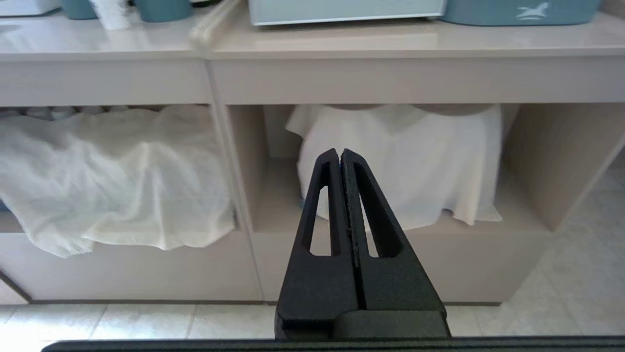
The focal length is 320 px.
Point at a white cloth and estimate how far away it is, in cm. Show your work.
Location: (114, 181)
Edge pixels: (110, 113), (119, 244)
Size in the image = √((119 - 110)² + (244 - 113)²) = 131 px
True size ≈ 37.8 cm
Depth = focal length × true size / size in the image = 320 × 37.8 / 131 = 92.3 cm
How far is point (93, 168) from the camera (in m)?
0.84
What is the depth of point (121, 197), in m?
0.87
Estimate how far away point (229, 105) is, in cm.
64.6
